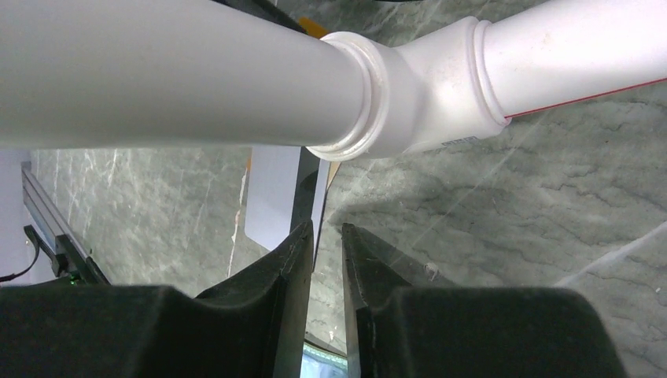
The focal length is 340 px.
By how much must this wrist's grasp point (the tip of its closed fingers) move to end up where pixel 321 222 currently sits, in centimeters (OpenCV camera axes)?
(-0.3, -0.2, 1.4)

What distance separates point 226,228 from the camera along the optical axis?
21.4cm

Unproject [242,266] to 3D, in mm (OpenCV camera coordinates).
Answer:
(-60, 49, 209)

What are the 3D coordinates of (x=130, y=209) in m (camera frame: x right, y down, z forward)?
(-0.189, 0.020, 0.307)

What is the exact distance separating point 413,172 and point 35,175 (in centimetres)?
63.6

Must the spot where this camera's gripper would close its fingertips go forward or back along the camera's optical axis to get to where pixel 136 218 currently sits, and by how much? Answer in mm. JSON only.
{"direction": "forward", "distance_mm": 153}

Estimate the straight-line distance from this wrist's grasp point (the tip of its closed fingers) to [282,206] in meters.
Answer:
0.039

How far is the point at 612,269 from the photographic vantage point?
0.317ft

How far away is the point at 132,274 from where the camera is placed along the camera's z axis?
1.069ft

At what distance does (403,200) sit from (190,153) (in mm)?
160

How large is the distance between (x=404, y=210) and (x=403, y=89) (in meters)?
0.062

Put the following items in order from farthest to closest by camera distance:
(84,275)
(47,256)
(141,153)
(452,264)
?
(47,256) > (84,275) > (141,153) > (452,264)

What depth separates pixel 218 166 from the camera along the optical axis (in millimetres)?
211

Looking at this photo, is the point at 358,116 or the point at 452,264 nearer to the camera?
the point at 358,116

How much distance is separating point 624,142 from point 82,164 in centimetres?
46.3

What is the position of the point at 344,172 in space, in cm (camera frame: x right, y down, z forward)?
(0.2, -0.6, 15.1)

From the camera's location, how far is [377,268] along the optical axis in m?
0.094

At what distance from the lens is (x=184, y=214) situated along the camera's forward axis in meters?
0.246

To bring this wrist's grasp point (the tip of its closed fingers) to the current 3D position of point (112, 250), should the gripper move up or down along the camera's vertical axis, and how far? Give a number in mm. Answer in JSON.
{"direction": "down", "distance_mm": 47}

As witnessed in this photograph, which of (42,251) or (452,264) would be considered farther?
(42,251)

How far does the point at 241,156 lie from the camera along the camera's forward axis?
195mm

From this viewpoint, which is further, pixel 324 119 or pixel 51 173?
pixel 51 173

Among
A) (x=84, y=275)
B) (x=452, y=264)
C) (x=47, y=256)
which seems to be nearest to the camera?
(x=452, y=264)

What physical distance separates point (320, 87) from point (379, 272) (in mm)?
49

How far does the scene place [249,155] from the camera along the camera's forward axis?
0.190 m

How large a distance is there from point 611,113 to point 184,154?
23.1cm

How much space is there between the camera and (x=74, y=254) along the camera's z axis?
0.420 m
